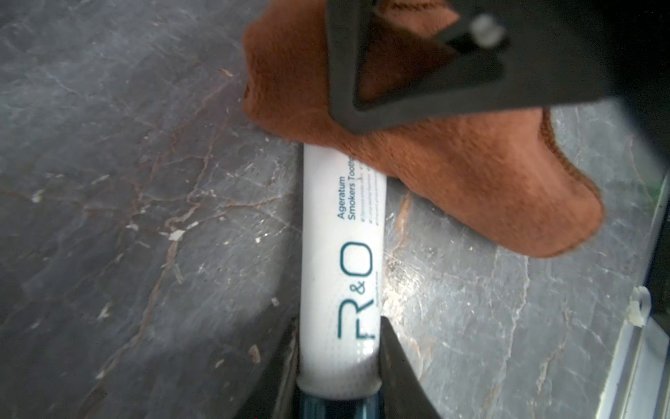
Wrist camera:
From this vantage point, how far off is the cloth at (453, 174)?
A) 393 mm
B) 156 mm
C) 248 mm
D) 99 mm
D
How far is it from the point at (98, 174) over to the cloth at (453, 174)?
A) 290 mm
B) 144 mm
B
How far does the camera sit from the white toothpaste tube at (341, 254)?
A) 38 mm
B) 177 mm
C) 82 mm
C
